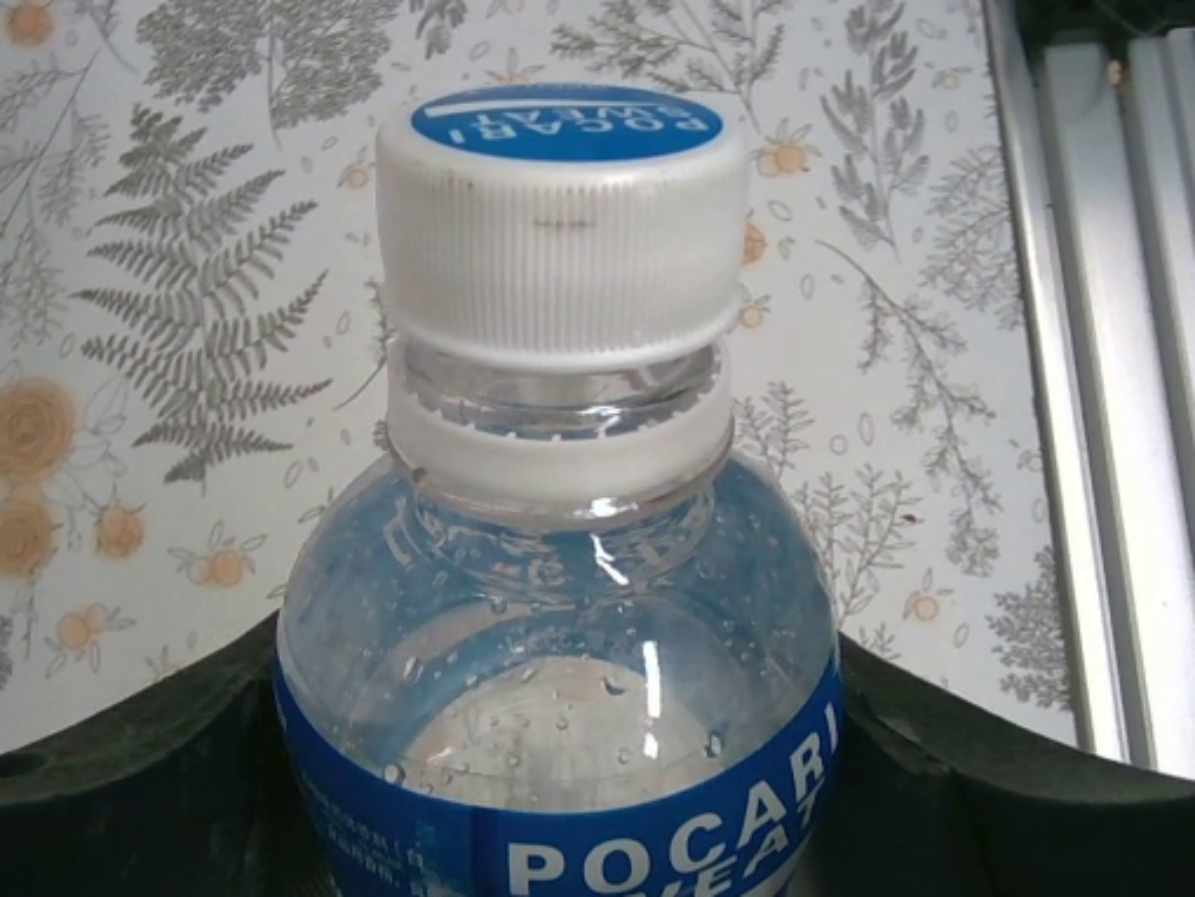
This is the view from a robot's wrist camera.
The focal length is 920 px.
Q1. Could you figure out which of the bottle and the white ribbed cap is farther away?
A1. The bottle.

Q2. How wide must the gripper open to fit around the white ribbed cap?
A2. Roughly 2.8 centimetres.

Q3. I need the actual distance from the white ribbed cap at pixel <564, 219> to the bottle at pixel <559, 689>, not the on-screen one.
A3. Roughly 4.2 centimetres.

